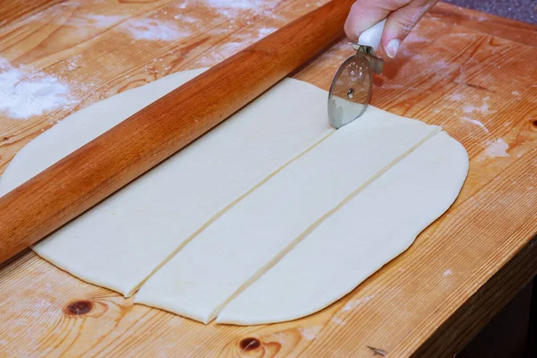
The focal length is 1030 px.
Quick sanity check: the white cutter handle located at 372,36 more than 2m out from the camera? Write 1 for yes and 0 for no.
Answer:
0
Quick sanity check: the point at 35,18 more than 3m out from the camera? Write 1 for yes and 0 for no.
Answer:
0
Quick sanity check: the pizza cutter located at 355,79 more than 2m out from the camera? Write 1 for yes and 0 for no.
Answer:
0
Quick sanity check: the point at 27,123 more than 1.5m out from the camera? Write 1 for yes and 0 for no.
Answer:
0
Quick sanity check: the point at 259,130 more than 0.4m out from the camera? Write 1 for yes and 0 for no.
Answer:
1
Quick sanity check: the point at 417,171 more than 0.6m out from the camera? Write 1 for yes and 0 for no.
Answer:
1
